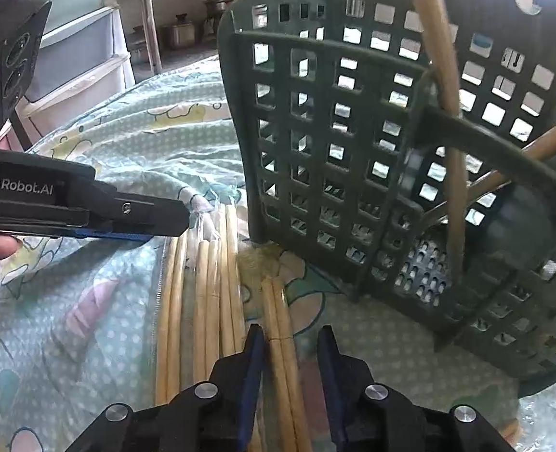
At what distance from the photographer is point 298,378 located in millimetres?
107

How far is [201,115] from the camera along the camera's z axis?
24.9 cm

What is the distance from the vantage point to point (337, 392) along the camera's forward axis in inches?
2.89

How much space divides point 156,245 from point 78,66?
0.743 meters

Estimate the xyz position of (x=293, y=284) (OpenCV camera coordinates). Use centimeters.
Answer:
(0.7, 2.7, 13.7)

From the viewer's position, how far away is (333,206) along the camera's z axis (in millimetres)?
110

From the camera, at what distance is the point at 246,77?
90 millimetres

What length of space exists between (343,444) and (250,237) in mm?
111

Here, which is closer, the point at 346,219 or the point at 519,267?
the point at 519,267

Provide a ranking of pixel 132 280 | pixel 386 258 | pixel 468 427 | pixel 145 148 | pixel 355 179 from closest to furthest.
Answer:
pixel 468 427
pixel 355 179
pixel 386 258
pixel 132 280
pixel 145 148

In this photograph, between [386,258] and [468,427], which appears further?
[386,258]

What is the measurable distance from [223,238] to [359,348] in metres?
0.088

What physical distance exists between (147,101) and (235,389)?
30.4 centimetres

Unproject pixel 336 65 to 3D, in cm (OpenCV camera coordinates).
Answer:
(1.5, -4.3, 7.0)

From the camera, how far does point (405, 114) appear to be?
0.067 meters

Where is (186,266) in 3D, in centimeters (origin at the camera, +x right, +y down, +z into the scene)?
(-4.6, 2.0, 14.4)

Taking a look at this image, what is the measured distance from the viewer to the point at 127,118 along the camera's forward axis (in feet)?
0.844

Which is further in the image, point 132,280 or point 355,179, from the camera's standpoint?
point 132,280

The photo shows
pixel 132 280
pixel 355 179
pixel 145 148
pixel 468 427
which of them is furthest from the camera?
pixel 145 148

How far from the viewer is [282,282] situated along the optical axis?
0.138 m

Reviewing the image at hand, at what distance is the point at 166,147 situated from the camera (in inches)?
8.71

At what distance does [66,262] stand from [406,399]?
7.47 inches

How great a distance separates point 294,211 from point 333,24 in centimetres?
9.3
